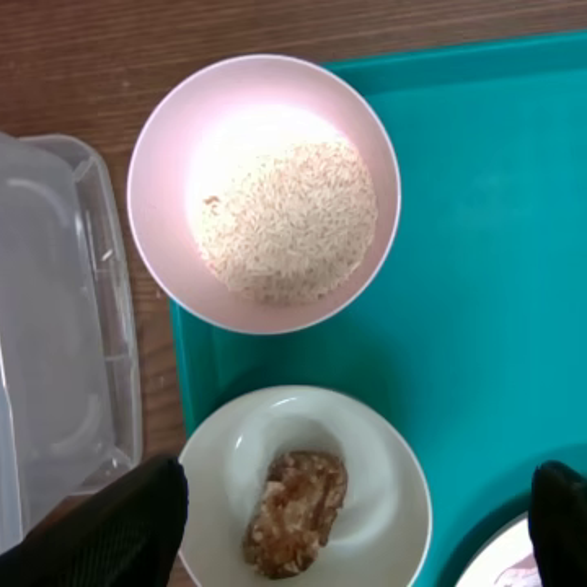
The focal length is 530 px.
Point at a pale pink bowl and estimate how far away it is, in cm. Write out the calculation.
Location: (248, 82)
Edges: (264, 56), (264, 333)
Size in the image = 333 - 56 = 277 px
Real size ~ 11.9 cm
Depth = focal length * real size / size in the image = 530 * 11.9 / 277 = 22.8 cm
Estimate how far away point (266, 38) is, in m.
0.272
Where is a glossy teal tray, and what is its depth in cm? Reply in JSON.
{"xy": [566, 326], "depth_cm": 27.2}
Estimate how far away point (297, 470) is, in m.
0.260
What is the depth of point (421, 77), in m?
0.264
